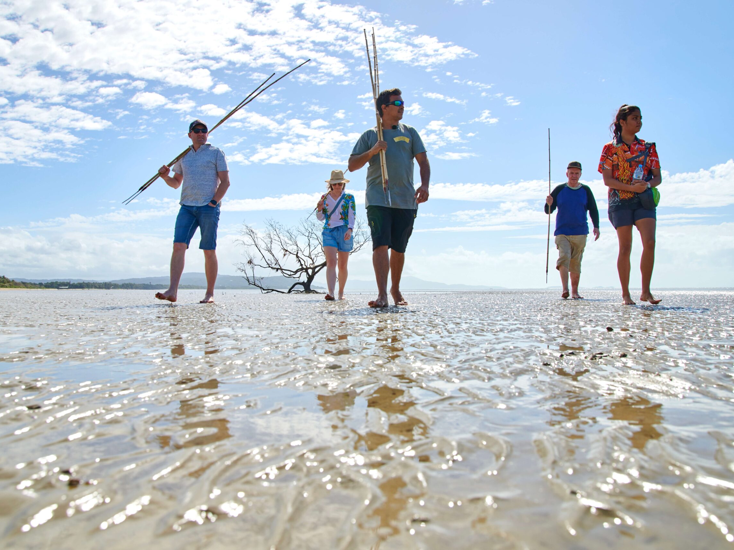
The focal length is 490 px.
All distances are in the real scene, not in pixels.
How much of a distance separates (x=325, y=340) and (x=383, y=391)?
102 cm

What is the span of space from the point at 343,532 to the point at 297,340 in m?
1.75

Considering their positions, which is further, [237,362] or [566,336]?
[566,336]

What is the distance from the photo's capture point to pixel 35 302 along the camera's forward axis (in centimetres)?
628

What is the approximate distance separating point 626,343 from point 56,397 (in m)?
2.25

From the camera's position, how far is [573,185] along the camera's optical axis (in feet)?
25.8

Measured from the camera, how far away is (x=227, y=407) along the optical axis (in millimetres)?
1249

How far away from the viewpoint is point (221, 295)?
11876 millimetres

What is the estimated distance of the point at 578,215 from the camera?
309 inches

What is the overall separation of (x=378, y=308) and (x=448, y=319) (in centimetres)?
132

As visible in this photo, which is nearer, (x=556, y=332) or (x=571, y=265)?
(x=556, y=332)

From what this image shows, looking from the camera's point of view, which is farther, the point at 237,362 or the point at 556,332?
the point at 556,332

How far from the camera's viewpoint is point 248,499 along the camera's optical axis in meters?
0.76

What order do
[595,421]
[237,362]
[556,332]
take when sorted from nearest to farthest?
1. [595,421]
2. [237,362]
3. [556,332]

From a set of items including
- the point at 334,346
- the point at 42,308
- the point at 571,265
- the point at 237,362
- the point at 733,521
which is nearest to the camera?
the point at 733,521

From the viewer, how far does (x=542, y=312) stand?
4159mm

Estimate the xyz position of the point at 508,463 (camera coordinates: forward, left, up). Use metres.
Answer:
(0.90, -0.26, -0.34)

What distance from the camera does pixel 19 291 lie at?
12.8 meters

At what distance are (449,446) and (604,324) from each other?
253 cm

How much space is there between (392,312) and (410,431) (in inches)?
121

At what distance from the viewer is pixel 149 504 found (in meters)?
0.75

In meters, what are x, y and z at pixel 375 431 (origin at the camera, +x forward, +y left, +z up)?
(1.07, -0.02, -0.34)

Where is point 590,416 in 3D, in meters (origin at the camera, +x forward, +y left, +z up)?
(1.17, -0.53, -0.33)
